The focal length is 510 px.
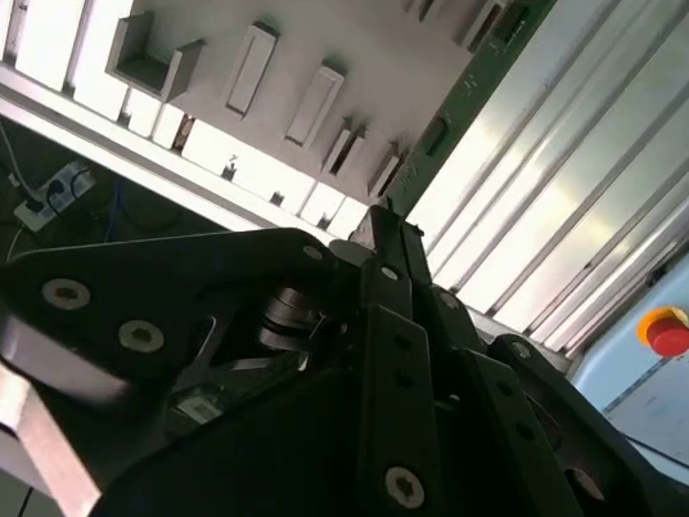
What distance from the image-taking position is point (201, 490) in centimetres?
6.0

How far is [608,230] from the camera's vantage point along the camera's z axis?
0.381 m

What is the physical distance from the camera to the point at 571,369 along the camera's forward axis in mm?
429

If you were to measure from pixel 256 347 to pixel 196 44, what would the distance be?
0.875 feet

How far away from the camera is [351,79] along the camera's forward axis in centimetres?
33.0

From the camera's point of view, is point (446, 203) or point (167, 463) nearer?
point (167, 463)

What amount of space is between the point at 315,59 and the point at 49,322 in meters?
0.290

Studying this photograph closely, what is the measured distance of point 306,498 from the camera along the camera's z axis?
6.5cm

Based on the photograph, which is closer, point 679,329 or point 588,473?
point 588,473

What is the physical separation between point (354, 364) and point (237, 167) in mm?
307

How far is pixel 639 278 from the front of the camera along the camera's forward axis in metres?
0.401

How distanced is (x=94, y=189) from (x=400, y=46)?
3.809 feet

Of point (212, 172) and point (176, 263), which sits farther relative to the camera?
point (212, 172)

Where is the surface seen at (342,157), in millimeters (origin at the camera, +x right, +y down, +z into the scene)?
(-1, -67, 342)

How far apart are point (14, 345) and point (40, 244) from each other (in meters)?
1.504

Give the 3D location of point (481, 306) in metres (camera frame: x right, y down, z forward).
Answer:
(0.114, 0.040, 0.422)

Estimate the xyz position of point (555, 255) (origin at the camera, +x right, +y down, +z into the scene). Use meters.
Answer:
(0.165, -0.003, 0.393)

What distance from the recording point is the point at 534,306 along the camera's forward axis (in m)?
0.419

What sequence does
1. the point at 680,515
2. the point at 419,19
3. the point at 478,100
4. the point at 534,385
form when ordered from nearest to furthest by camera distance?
1. the point at 680,515
2. the point at 534,385
3. the point at 478,100
4. the point at 419,19

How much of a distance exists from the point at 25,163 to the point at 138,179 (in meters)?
1.097

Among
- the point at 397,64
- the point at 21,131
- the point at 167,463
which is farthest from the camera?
the point at 21,131

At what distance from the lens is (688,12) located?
1.007 feet

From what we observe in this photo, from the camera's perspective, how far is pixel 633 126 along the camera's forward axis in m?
0.342
